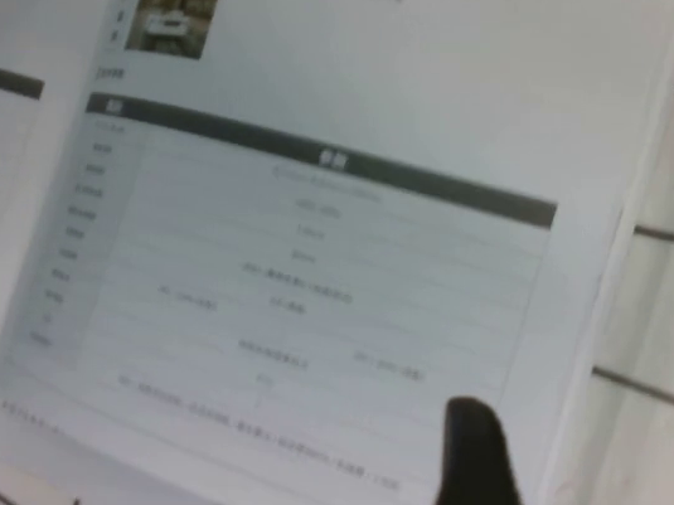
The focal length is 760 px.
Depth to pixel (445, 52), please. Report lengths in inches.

around 9.5 inches

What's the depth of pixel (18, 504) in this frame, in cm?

around 29.4 centimeters

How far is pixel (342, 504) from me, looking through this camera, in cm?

around 24.1 centimeters

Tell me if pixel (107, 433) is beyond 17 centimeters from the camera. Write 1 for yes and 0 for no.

1

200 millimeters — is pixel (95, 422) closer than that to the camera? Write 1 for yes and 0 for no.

0

